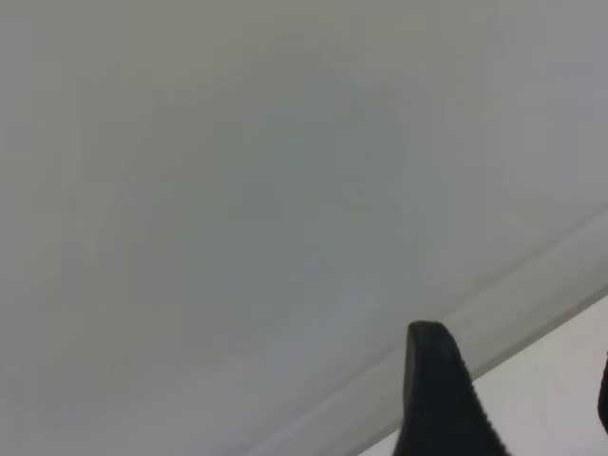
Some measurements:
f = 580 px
The point at x=34, y=220 — depth? I need it in cm. Leave out the unit.
38.1
In three-dimensional space, how far apart are the point at x=31, y=109 and the point at x=365, y=337? I need it in cm. Leave out the unit.
36.9
How far from the camera would you say the point at x=365, y=337 is? I need it in cm. Leave out the unit.
58.4
Can you tell if the point at x=207, y=185 is more than 63 centimeters away from the camera? Return a boolean.
false
Work out how far the point at x=64, y=85 is from the point at x=68, y=70. I need it in cm. Leave out the unit.
1.0
distance the point at x=237, y=383 and the point at x=207, y=185
I need it in cm. Leave out the unit.
21.3
